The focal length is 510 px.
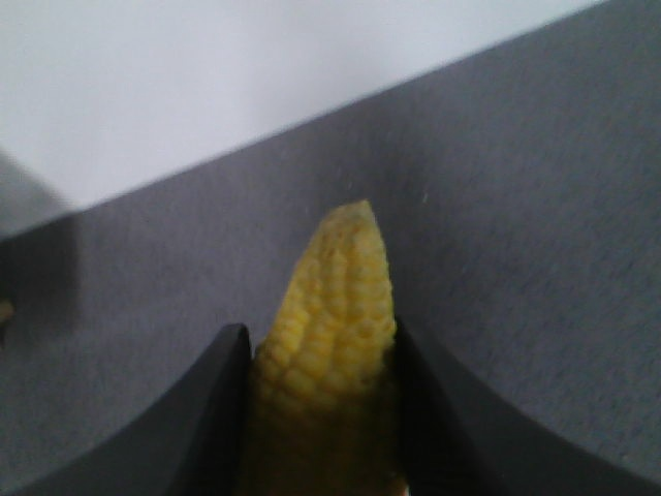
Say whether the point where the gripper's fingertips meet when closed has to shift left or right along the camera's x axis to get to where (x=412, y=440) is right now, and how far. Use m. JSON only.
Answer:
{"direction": "right", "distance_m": 0.017}

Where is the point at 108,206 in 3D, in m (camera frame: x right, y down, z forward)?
(-0.255, -0.019, 0.615)

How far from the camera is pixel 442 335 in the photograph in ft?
1.402

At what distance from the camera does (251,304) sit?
1.628ft

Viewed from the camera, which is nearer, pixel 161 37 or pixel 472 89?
pixel 161 37

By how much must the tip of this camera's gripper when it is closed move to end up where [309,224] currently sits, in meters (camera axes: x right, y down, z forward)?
(-0.013, -0.027, 0.394)

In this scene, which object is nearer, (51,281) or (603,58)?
(603,58)

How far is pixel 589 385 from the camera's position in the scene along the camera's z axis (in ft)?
1.246

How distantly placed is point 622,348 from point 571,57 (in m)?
0.286

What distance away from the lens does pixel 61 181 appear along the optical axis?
0.592m

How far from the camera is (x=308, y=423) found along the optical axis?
0.321 ft

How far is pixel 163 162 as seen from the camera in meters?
0.600

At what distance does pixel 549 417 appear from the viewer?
37.9 centimetres

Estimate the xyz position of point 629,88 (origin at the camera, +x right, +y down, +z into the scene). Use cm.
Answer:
(28.2, -12.2, 47.5)

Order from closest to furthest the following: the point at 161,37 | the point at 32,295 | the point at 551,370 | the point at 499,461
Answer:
the point at 499,461 → the point at 551,370 → the point at 161,37 → the point at 32,295

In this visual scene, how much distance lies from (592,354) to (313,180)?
0.976 feet

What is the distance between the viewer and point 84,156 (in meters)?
0.565

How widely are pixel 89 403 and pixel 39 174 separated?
0.847 feet

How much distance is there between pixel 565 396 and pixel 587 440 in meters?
0.032

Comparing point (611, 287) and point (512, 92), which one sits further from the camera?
point (512, 92)

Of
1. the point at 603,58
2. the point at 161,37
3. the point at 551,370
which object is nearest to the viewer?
the point at 551,370

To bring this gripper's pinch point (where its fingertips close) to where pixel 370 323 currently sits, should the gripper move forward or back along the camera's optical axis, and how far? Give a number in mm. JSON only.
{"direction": "back", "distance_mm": 19}

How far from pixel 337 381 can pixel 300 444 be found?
0.045 feet

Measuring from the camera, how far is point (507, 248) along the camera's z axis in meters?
0.443

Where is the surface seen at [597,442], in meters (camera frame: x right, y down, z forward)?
(0.194, 0.156, 0.363)

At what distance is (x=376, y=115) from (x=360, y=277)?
0.471 meters

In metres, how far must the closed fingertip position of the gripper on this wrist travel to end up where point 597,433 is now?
0.335
